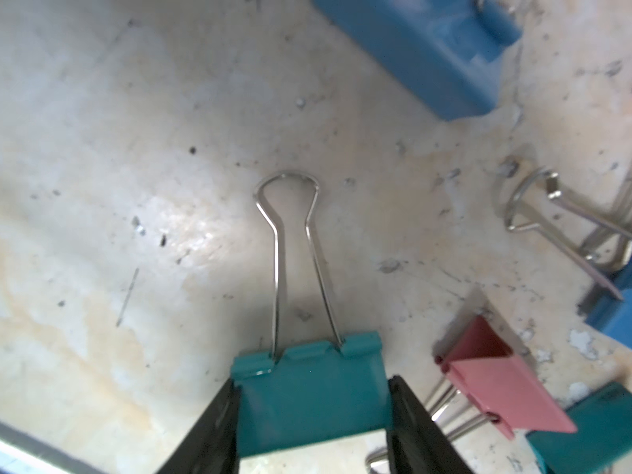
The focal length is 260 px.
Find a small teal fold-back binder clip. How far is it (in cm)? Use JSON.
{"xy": [314, 395], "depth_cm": 8.7}
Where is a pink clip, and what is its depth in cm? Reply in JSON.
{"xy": [483, 367], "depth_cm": 9.5}
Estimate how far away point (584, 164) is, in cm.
9.4
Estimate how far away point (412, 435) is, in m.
0.074
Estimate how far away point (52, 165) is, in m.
0.070
